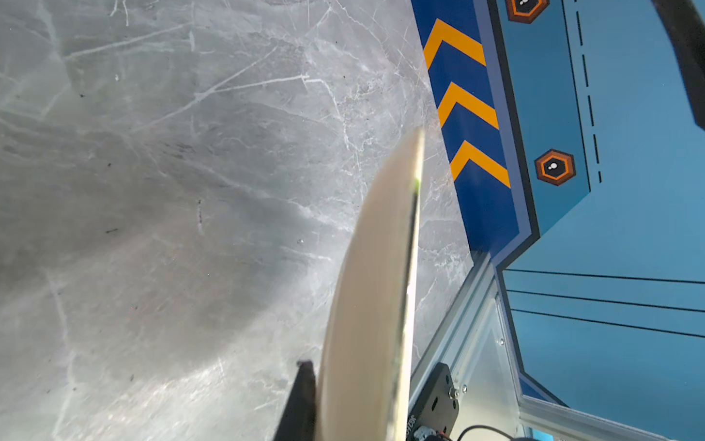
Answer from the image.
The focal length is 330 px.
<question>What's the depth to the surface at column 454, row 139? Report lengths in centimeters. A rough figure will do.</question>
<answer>50 cm</answer>
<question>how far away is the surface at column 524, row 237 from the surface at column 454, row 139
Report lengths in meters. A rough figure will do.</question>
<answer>0.17 m</answer>
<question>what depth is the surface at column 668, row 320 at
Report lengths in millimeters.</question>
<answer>453 mm</answer>
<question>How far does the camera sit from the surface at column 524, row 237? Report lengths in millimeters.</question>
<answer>511 mm</answer>
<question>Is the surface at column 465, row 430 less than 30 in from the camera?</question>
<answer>Yes</answer>
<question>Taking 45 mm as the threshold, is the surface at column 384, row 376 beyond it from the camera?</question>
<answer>Yes</answer>
